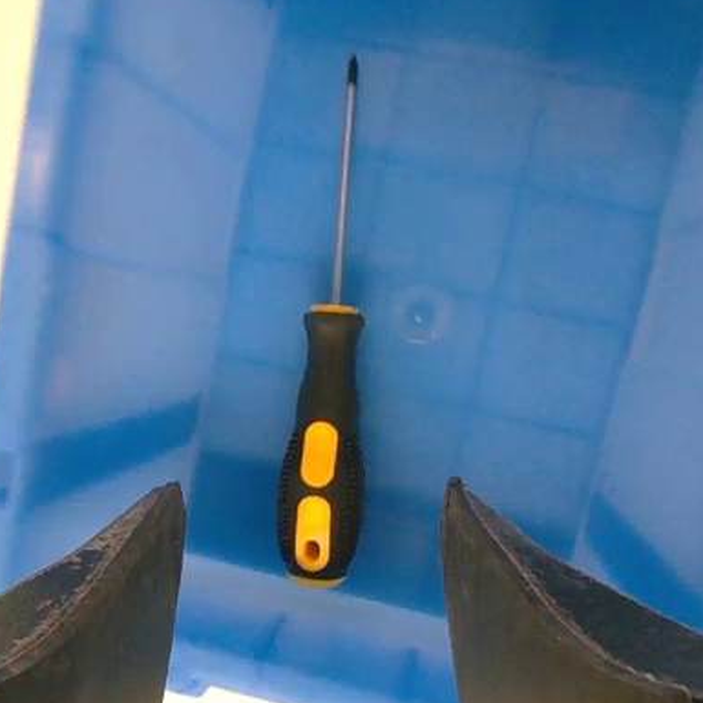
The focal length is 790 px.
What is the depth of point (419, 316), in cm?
24.5
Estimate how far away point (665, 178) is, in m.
0.230
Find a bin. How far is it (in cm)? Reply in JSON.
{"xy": [643, 143], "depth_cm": 22.9}
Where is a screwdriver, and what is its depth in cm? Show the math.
Pixel: (320, 468)
Opposite edges: (315, 587), (347, 65)
Span in pixels = √((347 − 315)² + (587 − 65)²) = 523 px
Actual span ≈ 15.7 cm
Distance from the camera = focal length × actual span / span in pixels = 790 × 15.7 / 523 = 23.7 cm
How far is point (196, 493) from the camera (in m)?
0.263
